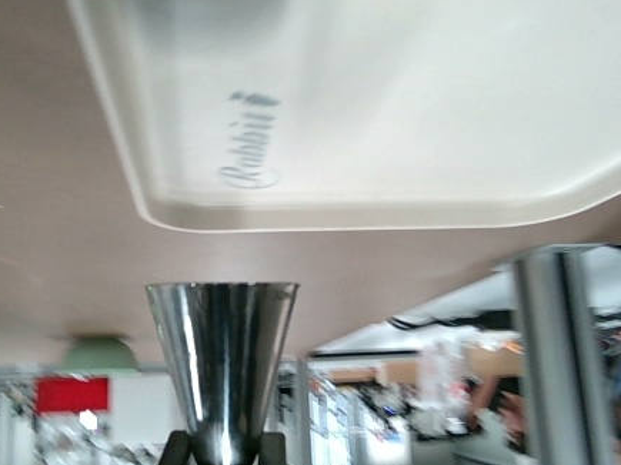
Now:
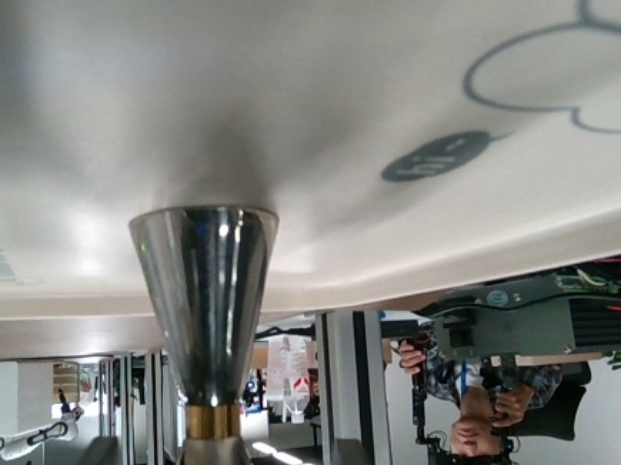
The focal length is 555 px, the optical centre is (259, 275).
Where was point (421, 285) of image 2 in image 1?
out of view
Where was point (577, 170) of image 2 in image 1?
out of view
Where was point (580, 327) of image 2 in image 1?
out of view
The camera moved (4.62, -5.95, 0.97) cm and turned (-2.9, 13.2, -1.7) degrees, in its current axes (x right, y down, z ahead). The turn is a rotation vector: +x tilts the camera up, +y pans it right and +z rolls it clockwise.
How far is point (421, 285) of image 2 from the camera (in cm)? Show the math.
Same point in image 1: out of view, so can't triangulate
Depth ≈ 24.0 cm
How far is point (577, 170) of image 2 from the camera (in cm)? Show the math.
Same point in image 1: out of view, so can't triangulate
Depth ≈ 12.2 cm
